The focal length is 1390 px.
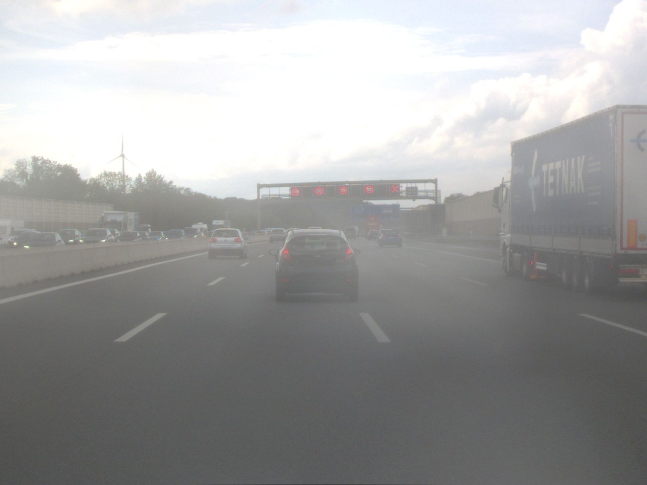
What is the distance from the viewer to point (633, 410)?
11451 millimetres

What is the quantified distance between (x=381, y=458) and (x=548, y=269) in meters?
29.2

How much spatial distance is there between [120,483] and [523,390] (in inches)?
218

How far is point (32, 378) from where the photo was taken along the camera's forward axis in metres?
13.8

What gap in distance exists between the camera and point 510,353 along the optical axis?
1652 centimetres

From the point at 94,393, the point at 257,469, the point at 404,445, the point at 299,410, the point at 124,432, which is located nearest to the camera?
the point at 257,469

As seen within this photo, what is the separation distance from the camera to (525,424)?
1071 cm

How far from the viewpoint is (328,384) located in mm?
13229

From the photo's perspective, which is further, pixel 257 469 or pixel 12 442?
pixel 12 442

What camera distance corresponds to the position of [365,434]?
33.1ft

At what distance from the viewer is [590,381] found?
1386cm

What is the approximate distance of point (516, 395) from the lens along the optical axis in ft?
41.2

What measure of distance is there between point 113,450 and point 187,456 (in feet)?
1.86

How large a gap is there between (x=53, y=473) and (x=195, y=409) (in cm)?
292

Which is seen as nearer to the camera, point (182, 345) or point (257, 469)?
point (257, 469)

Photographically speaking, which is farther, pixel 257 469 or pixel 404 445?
pixel 404 445

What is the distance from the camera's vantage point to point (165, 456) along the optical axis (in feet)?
30.0

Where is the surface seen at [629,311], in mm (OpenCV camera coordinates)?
(5389, 1214, 24492)

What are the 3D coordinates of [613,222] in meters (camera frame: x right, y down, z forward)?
(6.14, -0.42, 29.44)

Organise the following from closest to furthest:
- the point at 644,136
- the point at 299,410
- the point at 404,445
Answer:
the point at 404,445, the point at 299,410, the point at 644,136

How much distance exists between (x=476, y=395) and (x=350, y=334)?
6976 millimetres

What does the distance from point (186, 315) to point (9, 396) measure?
1101 cm

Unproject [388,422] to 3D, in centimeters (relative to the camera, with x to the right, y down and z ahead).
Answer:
(51, 139, 1082)
